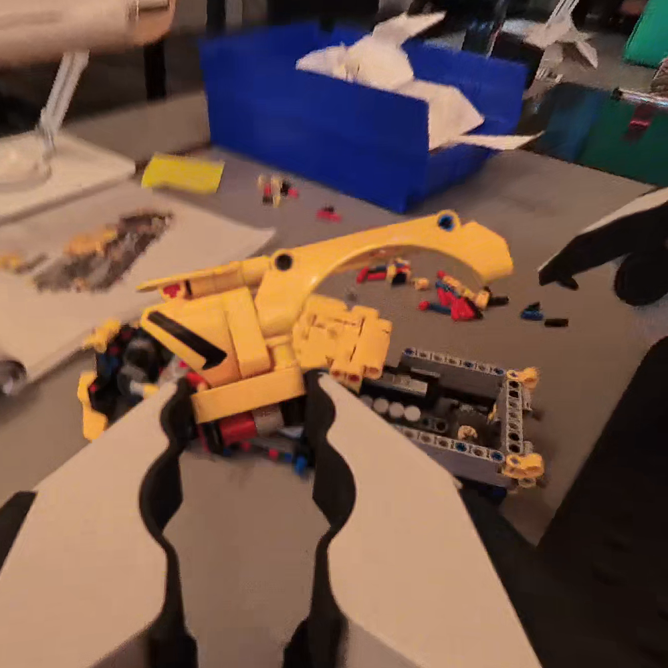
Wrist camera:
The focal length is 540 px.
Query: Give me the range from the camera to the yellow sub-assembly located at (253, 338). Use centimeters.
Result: 14.2 centimeters
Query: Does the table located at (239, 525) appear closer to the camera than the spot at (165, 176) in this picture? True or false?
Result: True
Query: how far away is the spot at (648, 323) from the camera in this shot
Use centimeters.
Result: 26.9 centimeters
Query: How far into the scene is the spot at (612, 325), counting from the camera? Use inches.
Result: 17.7 inches
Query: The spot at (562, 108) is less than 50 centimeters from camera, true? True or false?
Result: False
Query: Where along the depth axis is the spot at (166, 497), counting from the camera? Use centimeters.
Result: 9.6 centimeters
